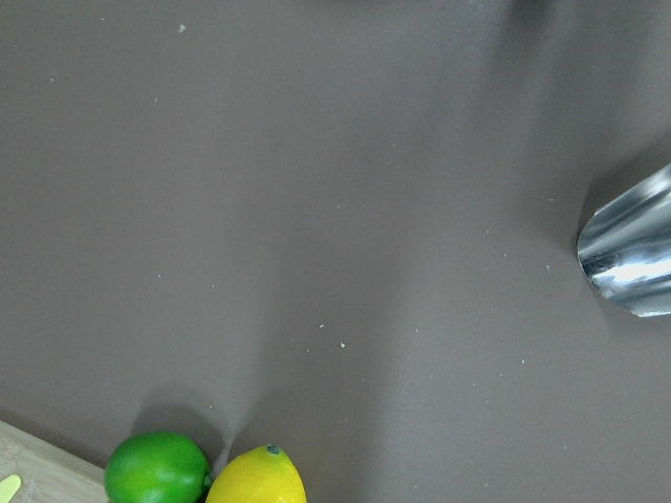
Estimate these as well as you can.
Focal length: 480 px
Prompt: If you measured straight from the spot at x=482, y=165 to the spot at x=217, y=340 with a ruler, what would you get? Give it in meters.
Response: 0.217 meters

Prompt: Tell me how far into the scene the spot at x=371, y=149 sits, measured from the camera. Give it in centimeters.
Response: 32.0 centimeters

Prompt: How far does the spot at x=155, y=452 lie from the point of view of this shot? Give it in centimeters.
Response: 31.8 centimeters

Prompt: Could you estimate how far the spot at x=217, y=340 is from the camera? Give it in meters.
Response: 0.344 meters

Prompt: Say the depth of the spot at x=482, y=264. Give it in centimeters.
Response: 31.3 centimeters

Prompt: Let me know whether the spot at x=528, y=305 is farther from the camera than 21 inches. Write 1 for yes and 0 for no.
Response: 0

